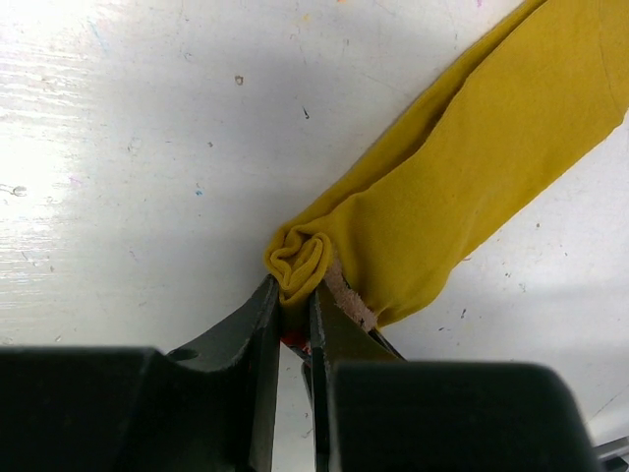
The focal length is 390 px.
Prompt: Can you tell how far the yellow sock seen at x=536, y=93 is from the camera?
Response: 16.4 cm

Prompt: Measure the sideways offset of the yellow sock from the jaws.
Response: right by 10.1 cm

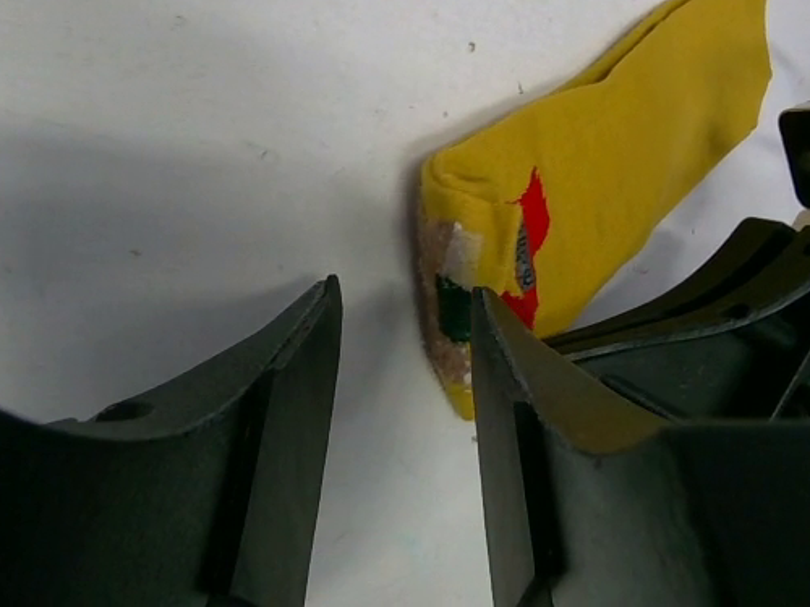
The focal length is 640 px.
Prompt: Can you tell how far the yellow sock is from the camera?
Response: 20.8 cm

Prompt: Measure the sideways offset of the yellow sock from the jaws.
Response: right by 4.5 cm

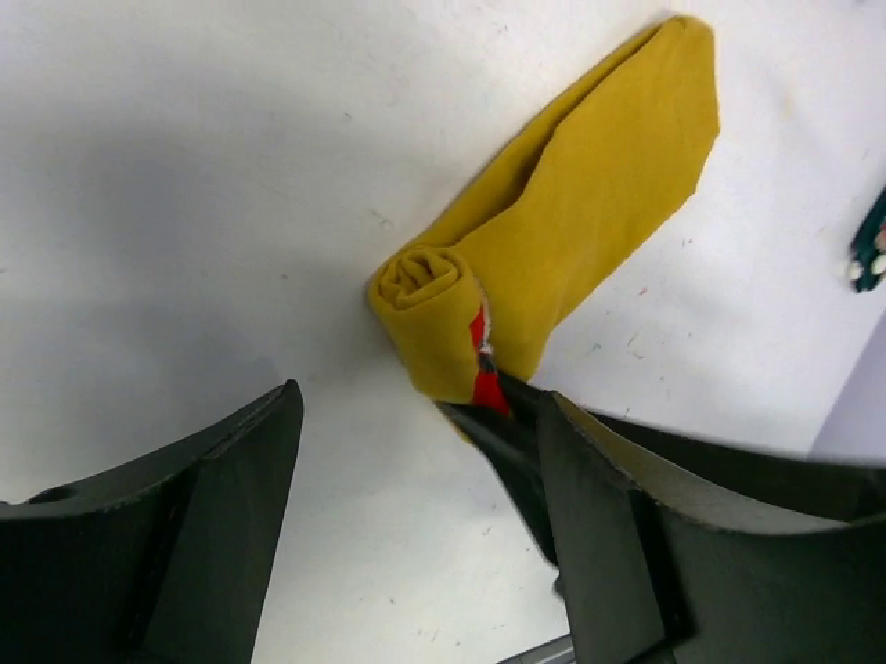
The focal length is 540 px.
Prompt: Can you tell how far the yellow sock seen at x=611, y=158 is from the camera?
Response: 21.2 cm

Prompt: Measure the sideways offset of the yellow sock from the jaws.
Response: right by 7.1 cm

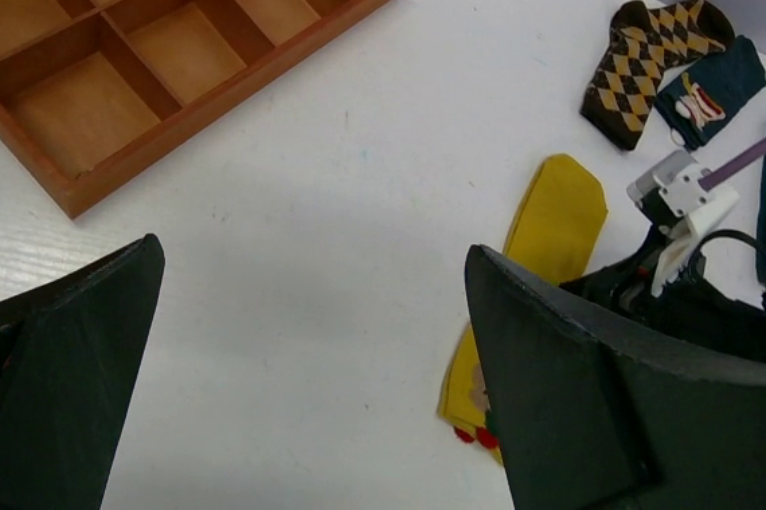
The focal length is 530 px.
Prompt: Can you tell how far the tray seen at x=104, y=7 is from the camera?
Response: 33.5 cm

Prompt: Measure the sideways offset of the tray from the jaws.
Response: left by 14.4 cm

